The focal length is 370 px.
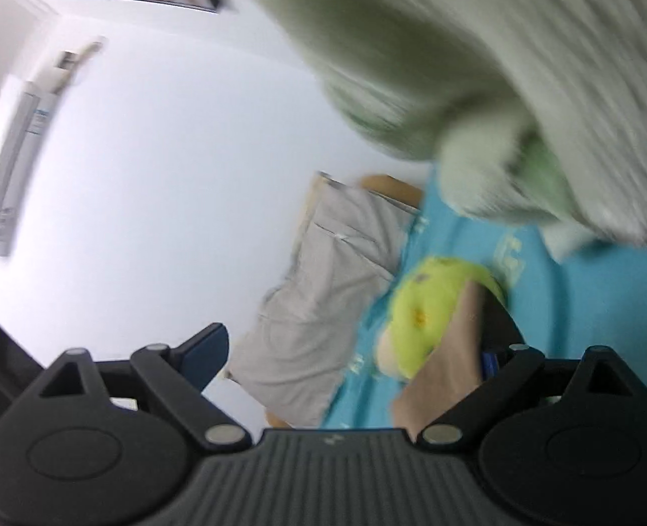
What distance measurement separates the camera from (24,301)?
1.311 meters

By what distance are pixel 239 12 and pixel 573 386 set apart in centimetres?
111.5

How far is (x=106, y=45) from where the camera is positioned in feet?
3.842

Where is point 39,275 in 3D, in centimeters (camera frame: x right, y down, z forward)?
(-124.8, 7.5, 128.6)

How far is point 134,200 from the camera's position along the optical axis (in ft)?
3.939

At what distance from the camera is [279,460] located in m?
0.053

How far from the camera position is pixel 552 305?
210 mm

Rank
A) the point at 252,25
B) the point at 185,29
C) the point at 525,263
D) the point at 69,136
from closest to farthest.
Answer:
the point at 525,263 → the point at 252,25 → the point at 185,29 → the point at 69,136

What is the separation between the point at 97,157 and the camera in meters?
1.207

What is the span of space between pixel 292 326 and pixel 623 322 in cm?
87.2

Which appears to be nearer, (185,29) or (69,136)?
(185,29)

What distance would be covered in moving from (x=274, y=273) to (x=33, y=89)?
1.426m

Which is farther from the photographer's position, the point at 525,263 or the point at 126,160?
the point at 126,160

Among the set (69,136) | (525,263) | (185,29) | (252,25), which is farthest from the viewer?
(69,136)

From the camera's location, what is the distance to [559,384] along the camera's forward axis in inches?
3.09

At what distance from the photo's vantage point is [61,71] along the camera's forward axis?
3.940 ft

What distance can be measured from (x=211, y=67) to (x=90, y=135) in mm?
573

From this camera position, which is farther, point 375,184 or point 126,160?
point 126,160

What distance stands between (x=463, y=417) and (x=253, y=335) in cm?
99.2

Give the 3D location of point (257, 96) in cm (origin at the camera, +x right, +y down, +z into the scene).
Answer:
(-22.0, -54.5, 112.6)

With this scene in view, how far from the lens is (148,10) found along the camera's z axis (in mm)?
979

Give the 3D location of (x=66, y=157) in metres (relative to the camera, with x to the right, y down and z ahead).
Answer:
(-1.068, -0.415, 1.226)

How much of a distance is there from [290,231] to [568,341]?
1008 millimetres
